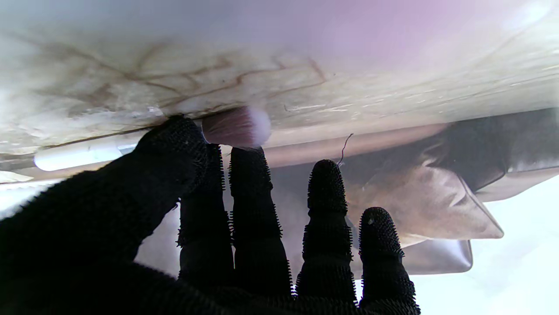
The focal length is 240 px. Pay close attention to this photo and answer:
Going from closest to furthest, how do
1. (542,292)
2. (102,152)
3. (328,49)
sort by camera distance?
(328,49), (102,152), (542,292)

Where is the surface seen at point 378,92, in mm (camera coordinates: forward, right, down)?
(104, 46, -32)

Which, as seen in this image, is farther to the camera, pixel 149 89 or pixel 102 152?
pixel 102 152

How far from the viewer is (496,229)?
33.4cm

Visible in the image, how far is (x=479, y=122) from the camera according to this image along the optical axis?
0.35 metres

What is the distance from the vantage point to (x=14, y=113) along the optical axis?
0.06 metres

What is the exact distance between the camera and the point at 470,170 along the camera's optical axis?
0.35 m

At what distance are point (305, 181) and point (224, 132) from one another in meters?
0.29

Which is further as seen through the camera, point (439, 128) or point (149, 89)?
point (439, 128)

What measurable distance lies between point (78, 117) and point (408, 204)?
1.281 ft

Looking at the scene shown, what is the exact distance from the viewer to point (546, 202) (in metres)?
0.33

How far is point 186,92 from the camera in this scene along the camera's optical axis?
0.223 ft

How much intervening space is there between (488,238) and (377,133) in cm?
21.2

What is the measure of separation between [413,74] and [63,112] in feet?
0.37

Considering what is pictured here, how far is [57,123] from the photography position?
0.08 m

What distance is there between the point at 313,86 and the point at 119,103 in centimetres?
6.0

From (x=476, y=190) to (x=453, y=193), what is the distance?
0.100 feet

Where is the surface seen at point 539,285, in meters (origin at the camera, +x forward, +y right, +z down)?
(0.319, 0.366, 0.164)

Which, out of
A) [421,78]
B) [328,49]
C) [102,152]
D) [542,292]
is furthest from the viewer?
[542,292]

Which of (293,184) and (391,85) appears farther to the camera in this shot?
(293,184)

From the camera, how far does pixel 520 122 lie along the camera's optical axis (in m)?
0.34

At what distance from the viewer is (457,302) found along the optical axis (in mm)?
331

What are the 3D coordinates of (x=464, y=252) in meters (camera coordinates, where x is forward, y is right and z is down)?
(0.336, 0.272, 0.123)
